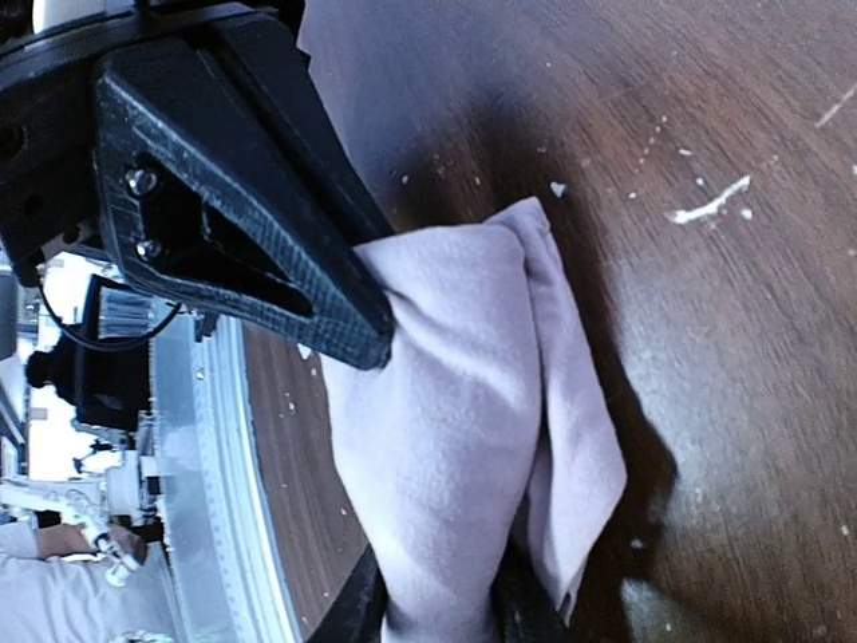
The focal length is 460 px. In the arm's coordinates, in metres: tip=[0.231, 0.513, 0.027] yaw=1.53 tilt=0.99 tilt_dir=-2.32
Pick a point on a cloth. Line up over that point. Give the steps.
Cloth: at (480, 429)
Going straight down, the gripper lands at: (479, 550)
Gap right in the image ≈ 0.023 m
Gap up in the image ≈ 0.033 m
Image right, in the arm's axes = (cos(yaw), sin(yaw)) = (cos(1.53), sin(1.53)) = (0.041, 0.999)
Image up, in the arm's axes = (-sin(yaw), cos(yaw)) = (-0.999, 0.041)
Move = gap right × image right + gap up × image up = 0.023 × (0.041, 0.999) + 0.033 × (-0.999, 0.041) = (-0.032, 0.024) m
New position = tip + move = (0.231, 0.513) + (-0.032, 0.024) = (0.199, 0.537) m
Length of the move = √((-0.032)² + 0.024²) = 0.040 m
Lined up already (within 0.02 m)? 0.040 ≥ 0.02, so no
